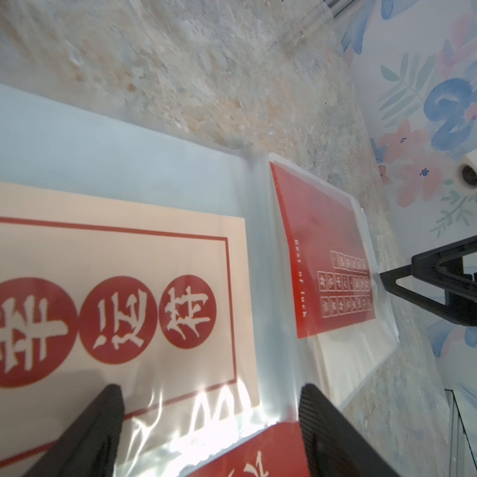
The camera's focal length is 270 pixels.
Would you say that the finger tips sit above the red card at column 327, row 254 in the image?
no
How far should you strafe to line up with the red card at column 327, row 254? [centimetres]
right: 7.8
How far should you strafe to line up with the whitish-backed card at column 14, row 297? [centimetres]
left: 6.0
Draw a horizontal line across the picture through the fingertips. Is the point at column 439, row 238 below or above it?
above
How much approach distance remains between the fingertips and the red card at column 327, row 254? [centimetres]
9.5
